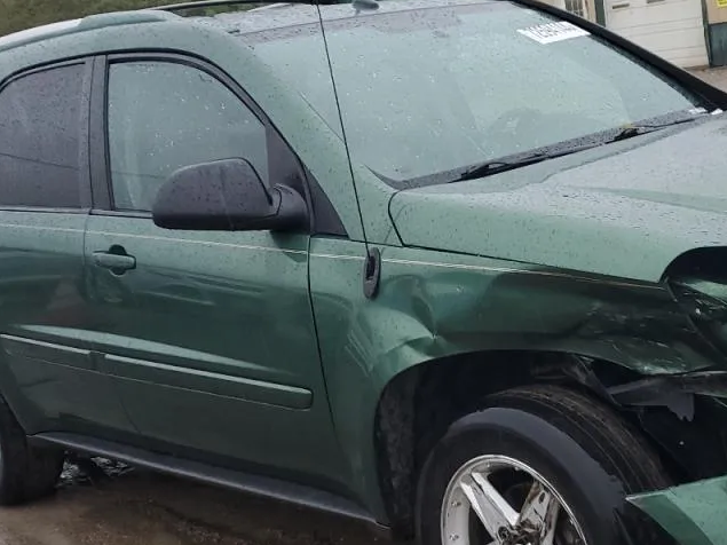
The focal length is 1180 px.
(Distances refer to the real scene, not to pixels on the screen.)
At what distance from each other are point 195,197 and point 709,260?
1.42m

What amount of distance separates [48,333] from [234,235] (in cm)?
124

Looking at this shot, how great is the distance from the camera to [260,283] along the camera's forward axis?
3400mm

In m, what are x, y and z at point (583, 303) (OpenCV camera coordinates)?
(0.49, 0.07, 2.58)

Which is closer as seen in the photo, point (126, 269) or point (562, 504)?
point (562, 504)

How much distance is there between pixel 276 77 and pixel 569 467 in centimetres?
148

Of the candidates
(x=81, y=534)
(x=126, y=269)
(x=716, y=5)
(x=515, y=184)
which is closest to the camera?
(x=515, y=184)

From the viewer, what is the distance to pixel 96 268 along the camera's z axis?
159 inches

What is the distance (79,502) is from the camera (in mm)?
5264

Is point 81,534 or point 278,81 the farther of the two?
point 81,534

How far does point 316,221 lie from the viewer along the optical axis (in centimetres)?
326

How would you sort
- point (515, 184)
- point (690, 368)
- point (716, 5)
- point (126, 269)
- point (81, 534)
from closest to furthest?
point (690, 368)
point (515, 184)
point (126, 269)
point (81, 534)
point (716, 5)

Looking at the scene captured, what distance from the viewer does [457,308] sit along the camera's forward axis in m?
2.85

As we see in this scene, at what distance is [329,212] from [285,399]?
58 centimetres

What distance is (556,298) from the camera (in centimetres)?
262

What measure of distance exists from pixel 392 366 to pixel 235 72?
3.53ft

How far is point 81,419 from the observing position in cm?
450

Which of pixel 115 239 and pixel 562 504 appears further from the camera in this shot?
pixel 115 239

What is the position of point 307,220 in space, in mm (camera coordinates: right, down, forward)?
(-151, -141, 3256)

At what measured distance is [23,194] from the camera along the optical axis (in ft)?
14.9

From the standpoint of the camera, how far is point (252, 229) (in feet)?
10.9

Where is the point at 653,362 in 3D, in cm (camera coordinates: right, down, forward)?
(62, 19, 250)

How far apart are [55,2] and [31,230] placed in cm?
6148
